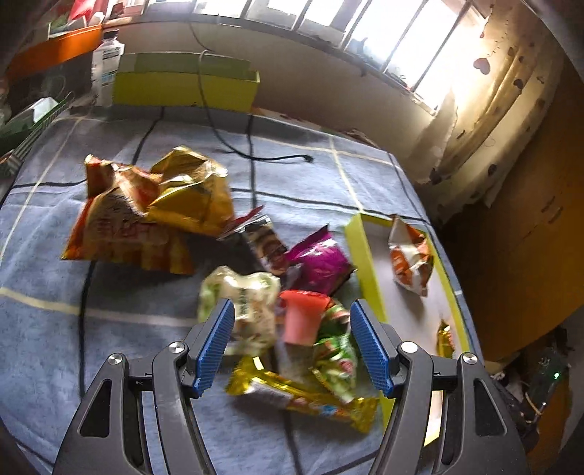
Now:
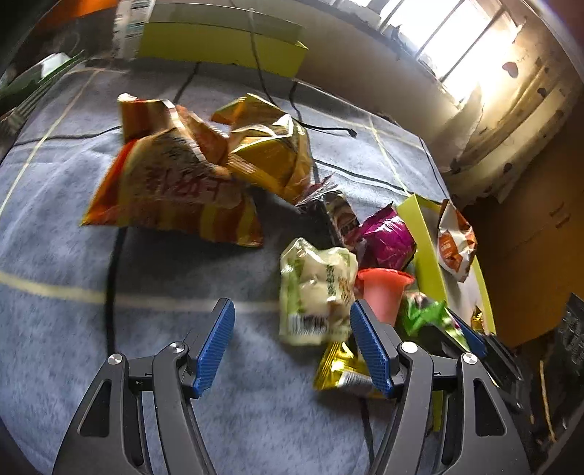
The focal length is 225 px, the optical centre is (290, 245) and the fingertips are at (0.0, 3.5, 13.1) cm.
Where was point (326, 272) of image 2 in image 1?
[239, 295]
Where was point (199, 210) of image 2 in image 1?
[140, 247]
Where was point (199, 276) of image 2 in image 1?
[142, 297]
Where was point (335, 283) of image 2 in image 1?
[247, 304]
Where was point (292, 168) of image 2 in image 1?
[207, 209]
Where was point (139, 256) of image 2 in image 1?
[103, 280]
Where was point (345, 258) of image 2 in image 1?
[267, 282]
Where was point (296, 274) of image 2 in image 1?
[214, 296]
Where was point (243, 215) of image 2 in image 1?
[172, 250]
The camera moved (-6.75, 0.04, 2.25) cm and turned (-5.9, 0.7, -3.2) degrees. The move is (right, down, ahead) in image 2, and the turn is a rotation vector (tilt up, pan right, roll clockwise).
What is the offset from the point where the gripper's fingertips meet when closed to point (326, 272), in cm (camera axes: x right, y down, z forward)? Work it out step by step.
In image 1: (239, 295)
Lens distortion: small
Corrected for the turn = (239, 295) rotated by (5.9, -0.7, 3.2) degrees = (235, 268)
Shift in x = 235 - 326 = -91 px
Pixels from centre = 235 - 290 = -55 px
Depth = (focal length · move right - pixels from centre · move ahead) / shift = (225 · (-6.75) - (-55) · 2.25) / (-91) = (-1518.75 - (-123.75)) / (-91) = -1395 / (-91) = 15.3 cm
Right of the camera = (x - centre x) · depth / focal length = (326 - 290) · 15.3 / 225 = 2.4 cm
Down from the camera = (y - centre y) · depth / focal length = (272 - 245) · 15.3 / 225 = 1.8 cm
Offset = (right, down, depth) - fingertips = (2.4, 1.8, 15.3) - (0.0, 3.5, 13.1) = (2.4, -1.7, 2.2) cm
Between the fingers? no
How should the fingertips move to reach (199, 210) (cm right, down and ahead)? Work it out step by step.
In image 1: (140, 247)
Lens distortion: too large to triangulate
Depth by eye ≈ 12.4 cm
Right of the camera ≈ -5.3 cm
Down from the camera ≈ -2.1 cm
Offset = (right, down, depth) - fingertips = (-5.3, -2.1, 12.4) - (0.0, 3.5, 13.1) = (-5.3, -5.6, -0.7) cm
Between the fingers? no
